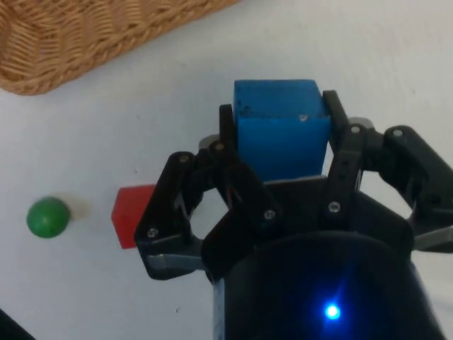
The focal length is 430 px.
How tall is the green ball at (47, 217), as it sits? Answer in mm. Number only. 42
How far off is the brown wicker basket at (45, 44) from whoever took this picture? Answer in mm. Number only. 367
